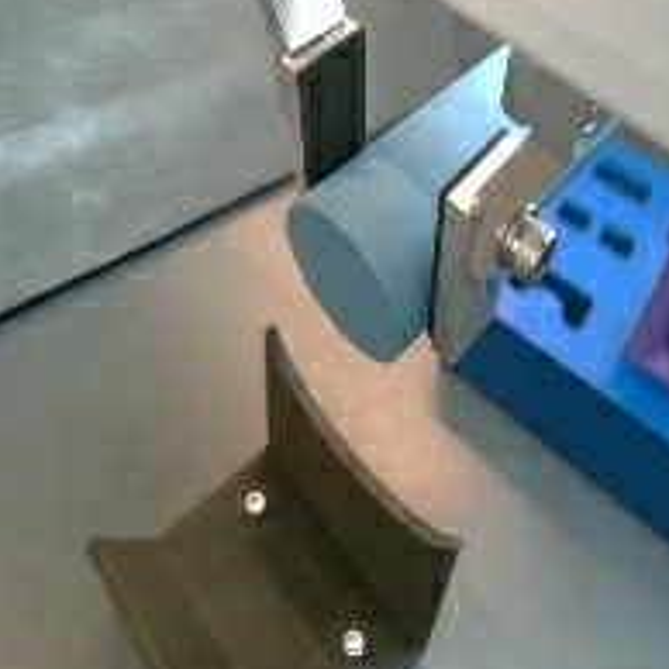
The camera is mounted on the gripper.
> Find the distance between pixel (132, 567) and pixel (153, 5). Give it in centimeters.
32
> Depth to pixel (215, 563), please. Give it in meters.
0.27
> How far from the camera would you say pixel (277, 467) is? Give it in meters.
0.30
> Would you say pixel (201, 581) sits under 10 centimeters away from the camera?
No.
